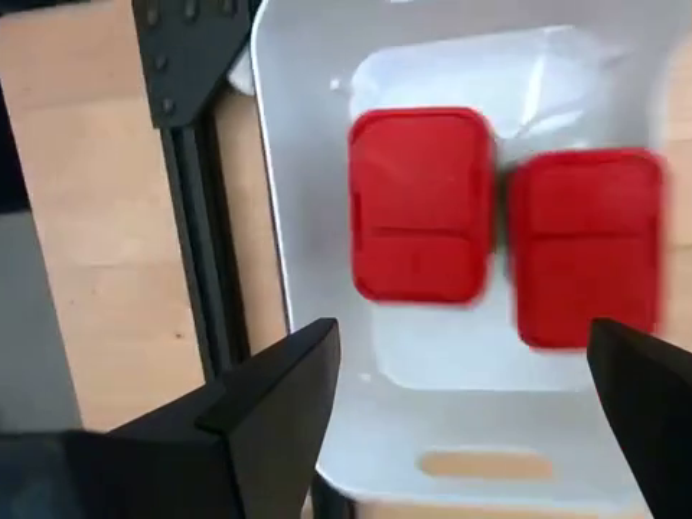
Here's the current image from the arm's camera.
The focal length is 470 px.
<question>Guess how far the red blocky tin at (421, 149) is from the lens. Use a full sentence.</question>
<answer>The camera is separated from the red blocky tin at (421, 149) by 5.9in.</answer>
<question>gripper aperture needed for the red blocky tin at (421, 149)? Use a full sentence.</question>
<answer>The red blocky tin at (421, 149) has a width of 1.9in.</answer>
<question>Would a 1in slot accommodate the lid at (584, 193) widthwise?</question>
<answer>nope</answer>
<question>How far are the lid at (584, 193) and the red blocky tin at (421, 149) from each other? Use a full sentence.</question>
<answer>Measured in 3D, the distance from the lid at (584, 193) to the red blocky tin at (421, 149) is 2.1in.</answer>
